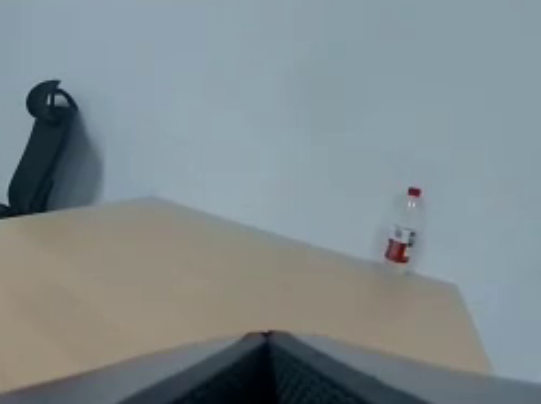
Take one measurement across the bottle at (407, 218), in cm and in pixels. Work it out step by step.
Physical size ≈ 21.6 cm
Edge pixels: (394, 268), (416, 188)
Apparent size = sqrt((416 - 394)^2 + (268 - 188)^2) = 83 px
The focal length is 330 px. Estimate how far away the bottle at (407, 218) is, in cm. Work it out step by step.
Depth = focal length * physical size / apparent size = 330 * 21.6 / 83 = 85.9 cm
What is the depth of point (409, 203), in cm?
81.2
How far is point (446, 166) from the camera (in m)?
0.820
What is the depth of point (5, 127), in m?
1.527
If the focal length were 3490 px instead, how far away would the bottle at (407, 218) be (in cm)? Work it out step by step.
Depth = focal length * physical size / apparent size = 3490 * 21.6 / 83 = 908.2 cm
